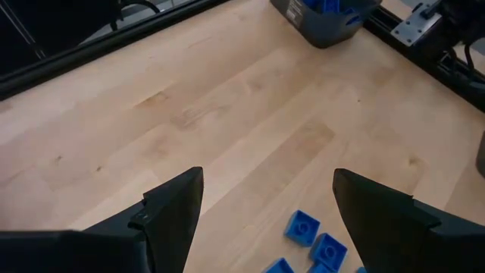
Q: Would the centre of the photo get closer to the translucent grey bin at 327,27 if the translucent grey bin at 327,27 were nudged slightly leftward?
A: yes
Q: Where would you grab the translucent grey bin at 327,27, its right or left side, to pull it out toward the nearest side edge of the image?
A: right
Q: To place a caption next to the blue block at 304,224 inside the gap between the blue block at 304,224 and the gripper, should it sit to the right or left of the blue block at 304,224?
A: left
